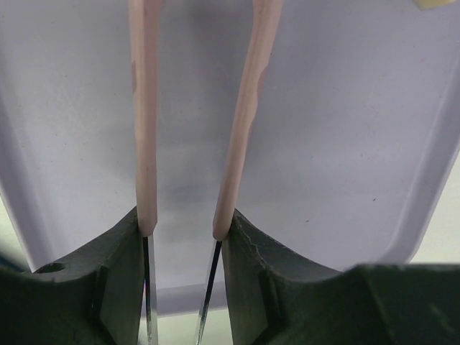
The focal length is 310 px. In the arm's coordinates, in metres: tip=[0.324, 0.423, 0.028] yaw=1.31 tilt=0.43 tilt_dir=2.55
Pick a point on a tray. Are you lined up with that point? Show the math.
Tray: at (380, 68)
Where the gripper would land: (180, 193)
Error right in the image ≈ 0.091 m
Error up in the image ≈ 0.062 m
Image right, in the arm's axes = (cos(yaw), sin(yaw)) = (cos(1.31), sin(1.31)) = (0.258, 0.966)
Image up, in the arm's axes = (-sin(yaw), cos(yaw)) = (-0.966, 0.258)
Move = error right * image right + error up * image up = 0.091 * (0.258, 0.966) + 0.062 * (-0.966, 0.258) = (-0.036, 0.104) m
Target = tip + move = (0.324, 0.423) + (-0.036, 0.104) = (0.288, 0.527) m
Distance to move = sqrt((-0.036)^2 + 0.104^2) = 0.110 m
Lined up (within 0.02 m)? 0.110 >= 0.02, so no
